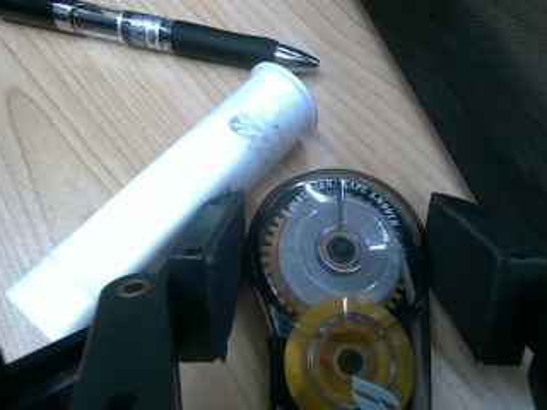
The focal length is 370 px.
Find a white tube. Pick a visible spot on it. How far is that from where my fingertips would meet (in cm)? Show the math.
Where the fingertips would meet: at (327, 226), depth ~ 11.2 cm
White tube: at (240, 140), depth ~ 10.0 cm
Ahead = object depth - fingertip depth = 10.0 - 11.2 = -1.2 cm
Right of the fingertips ~ -2.5 cm
Down from the fingertips ~ -2.4 cm
Straight-line distance = sqrt(ahead**2 + right**2 + down**2) = sqrt((-1.2)**2 + (-2.5)**2 + (-2.4)**2) = 3.7 cm
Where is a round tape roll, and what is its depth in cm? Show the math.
Position in the image: (347, 354)
Edge pixels: (286, 352), (412, 352)
Size in pixels = 412 - 286 = 126 px
Actual size ~ 2.6 cm
Depth = focal length * actual size / size in pixels = 370 * 2.6 / 126 = 7.6 cm
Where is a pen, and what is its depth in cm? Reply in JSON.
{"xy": [185, 38], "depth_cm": 13.4}
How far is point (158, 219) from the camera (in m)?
0.091
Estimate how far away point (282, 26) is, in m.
0.153
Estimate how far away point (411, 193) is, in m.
0.123
